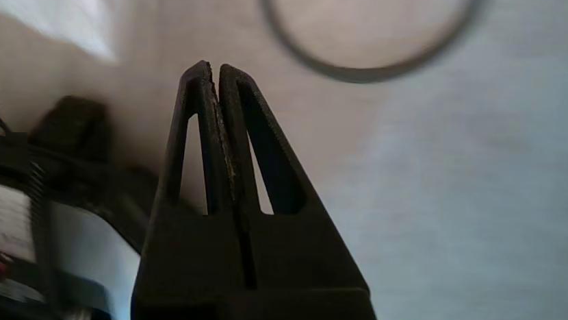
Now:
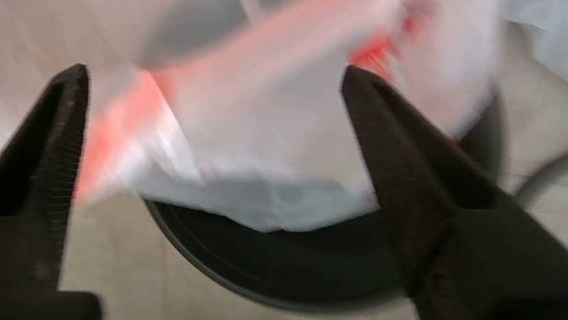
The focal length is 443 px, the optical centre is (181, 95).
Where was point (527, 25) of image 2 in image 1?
out of view
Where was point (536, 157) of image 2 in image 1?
out of view
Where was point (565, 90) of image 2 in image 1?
out of view
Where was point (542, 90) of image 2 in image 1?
out of view
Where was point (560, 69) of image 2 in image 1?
out of view
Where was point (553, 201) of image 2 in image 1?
out of view
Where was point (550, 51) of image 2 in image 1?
out of view
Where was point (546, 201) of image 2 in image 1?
out of view
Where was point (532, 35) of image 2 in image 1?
out of view
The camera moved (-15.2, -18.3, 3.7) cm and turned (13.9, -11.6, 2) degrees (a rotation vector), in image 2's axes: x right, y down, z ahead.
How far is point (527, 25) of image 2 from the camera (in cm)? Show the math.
Same point in image 1: out of view, so can't triangulate
Depth by eye ≈ 40.1 cm
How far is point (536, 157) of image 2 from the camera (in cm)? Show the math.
Same point in image 1: out of view, so can't triangulate
Depth by eye ≈ 46.6 cm
